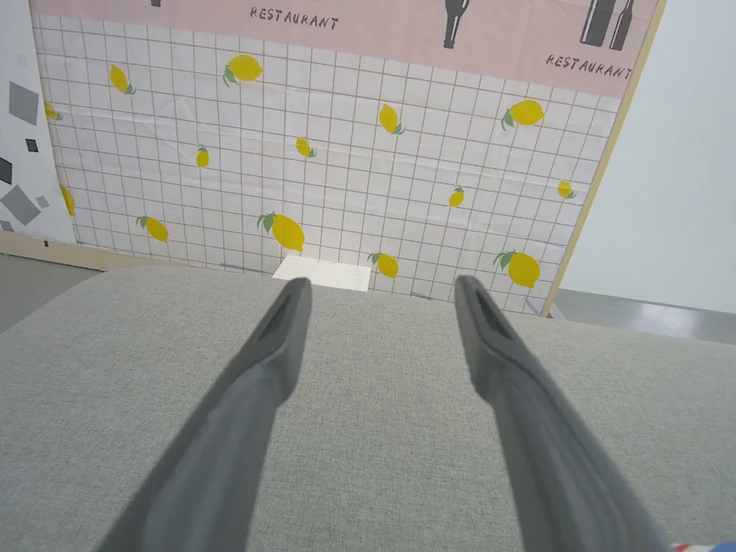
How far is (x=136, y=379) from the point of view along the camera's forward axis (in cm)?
27.5

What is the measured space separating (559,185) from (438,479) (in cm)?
79.0

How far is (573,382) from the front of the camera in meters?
0.327

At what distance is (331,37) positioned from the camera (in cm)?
72.4

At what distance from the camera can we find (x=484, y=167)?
0.826 m

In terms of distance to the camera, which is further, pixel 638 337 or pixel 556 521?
pixel 638 337

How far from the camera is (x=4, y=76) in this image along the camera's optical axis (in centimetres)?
79.0

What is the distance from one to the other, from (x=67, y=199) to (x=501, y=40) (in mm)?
1098

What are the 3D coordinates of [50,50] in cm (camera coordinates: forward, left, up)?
(76.2, 69.1, 49.1)

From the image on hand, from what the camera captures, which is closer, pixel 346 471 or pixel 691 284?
pixel 346 471

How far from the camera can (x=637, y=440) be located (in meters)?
0.274

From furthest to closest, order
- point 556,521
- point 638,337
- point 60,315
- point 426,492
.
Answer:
point 638,337
point 60,315
point 426,492
point 556,521

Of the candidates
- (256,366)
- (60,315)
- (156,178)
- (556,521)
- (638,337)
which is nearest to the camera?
(556,521)

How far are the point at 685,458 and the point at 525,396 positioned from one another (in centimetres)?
29.7

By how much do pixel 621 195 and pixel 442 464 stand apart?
1.084m

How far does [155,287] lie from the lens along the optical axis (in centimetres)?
40.1

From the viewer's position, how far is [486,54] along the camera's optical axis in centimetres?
72.4

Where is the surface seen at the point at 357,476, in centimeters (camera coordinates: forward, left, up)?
(22.6, 0.6, -11.9)

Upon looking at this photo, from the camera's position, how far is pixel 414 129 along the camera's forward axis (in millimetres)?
799

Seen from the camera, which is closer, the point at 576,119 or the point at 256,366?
the point at 256,366

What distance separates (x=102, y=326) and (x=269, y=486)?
0.750ft

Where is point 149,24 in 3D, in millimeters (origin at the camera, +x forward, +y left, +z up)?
(730, 447, 517)

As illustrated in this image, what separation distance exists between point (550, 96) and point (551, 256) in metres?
0.367
